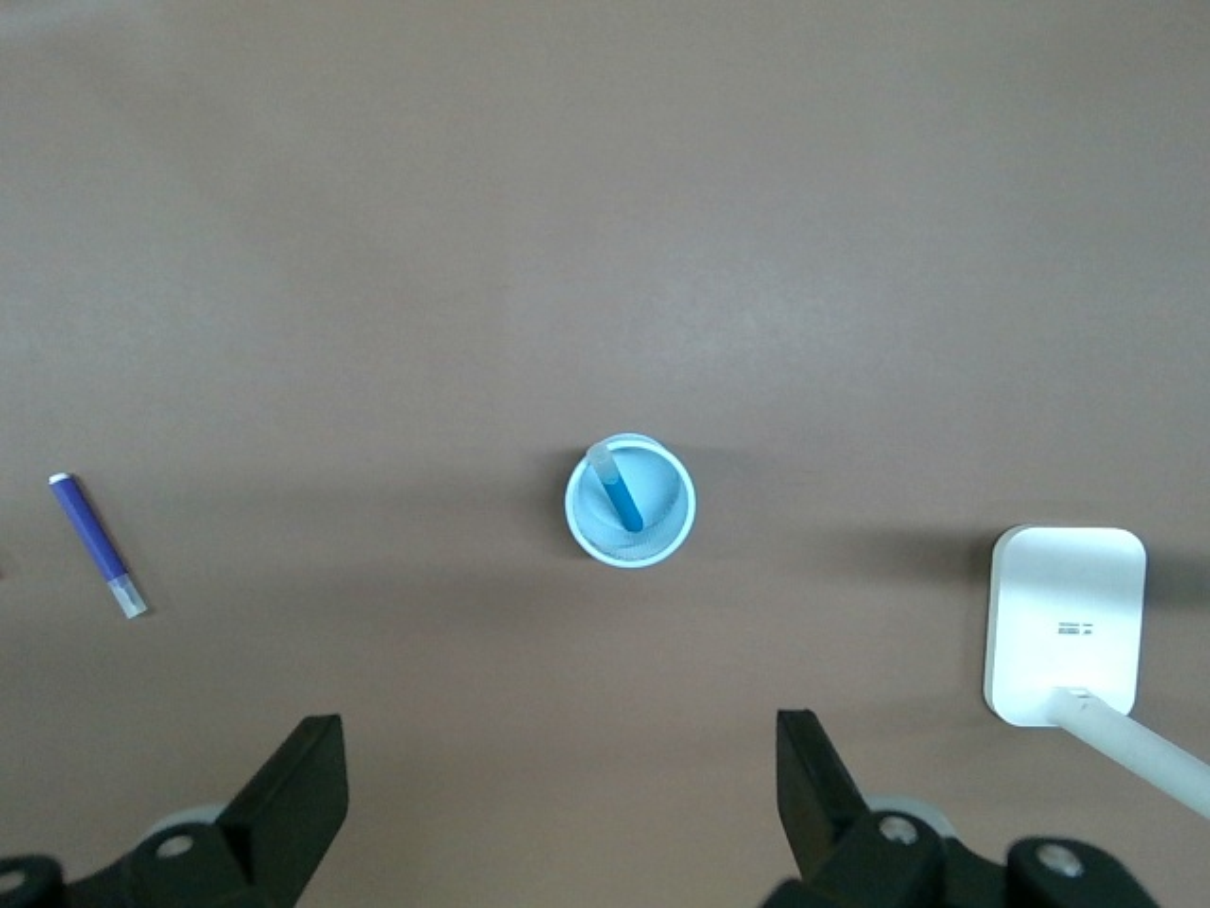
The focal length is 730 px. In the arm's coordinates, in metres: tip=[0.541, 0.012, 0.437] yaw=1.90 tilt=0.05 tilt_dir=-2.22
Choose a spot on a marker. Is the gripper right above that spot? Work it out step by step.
Marker: at (621, 494)
Spot straight below the gripper: (604, 493)
Error right in the image: about 0.012 m
Error up in the image: about -0.002 m
Image right, in the arm's axes = (cos(yaw), sin(yaw)) = (cos(1.90), sin(1.90)) = (-0.323, 0.946)
Image up, in the arm's axes = (-sin(yaw), cos(yaw)) = (-0.946, -0.323)
Move = error right * image right + error up * image up = 0.012 * (-0.323, 0.946) + (-0.002) * (-0.946, -0.323) = (-0.002, 0.012) m
Target = tip + move = (0.541, 0.012) + (-0.002, 0.012) = (0.539, 0.024) m
Length of the move = sqrt((-0.002)^2 + 0.012^2) = 0.012 m
Lined up (within 0.02 m)? 0.012 < 0.02, so yes
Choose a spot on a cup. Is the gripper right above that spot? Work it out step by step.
Cup: at (664, 538)
Spot straight below the gripper: (604, 493)
Error right in the image: about 0.043 m
Error up in the image: about -0.028 m
Image right, in the arm's axes = (cos(yaw), sin(yaw)) = (cos(1.90), sin(1.90)) = (-0.323, 0.946)
Image up, in the arm's axes = (-sin(yaw), cos(yaw)) = (-0.946, -0.323)
Move = error right * image right + error up * image up = 0.043 * (-0.323, 0.946) + (-0.028) * (-0.946, -0.323) = (0.013, 0.050) m
Target = tip + move = (0.541, 0.012) + (0.013, 0.050) = (0.554, 0.062) m
Length of the move = sqrt(0.013^2 + 0.050^2) = 0.052 m
Lined up (within 0.02 m)? 0.052 >= 0.02, so no
